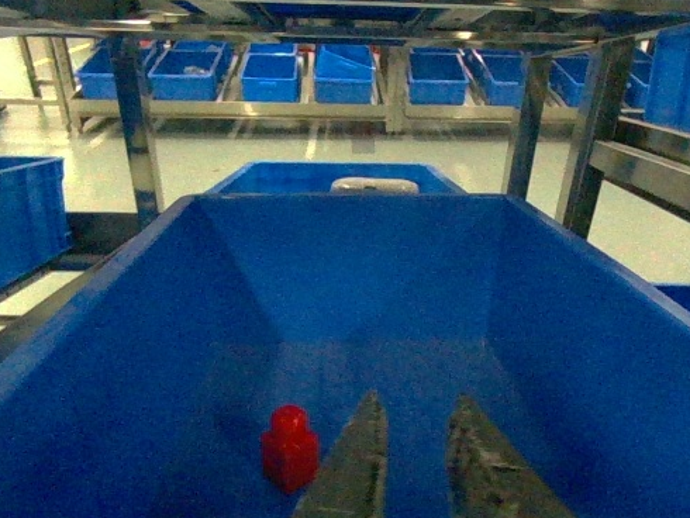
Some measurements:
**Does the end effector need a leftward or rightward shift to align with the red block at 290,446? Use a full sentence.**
The red block at 290,446 is positioned to the gripper's left.

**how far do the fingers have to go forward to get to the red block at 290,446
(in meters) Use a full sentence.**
The fingertips would draw even with the red block at 290,446 after a forward move of 0.206 m.

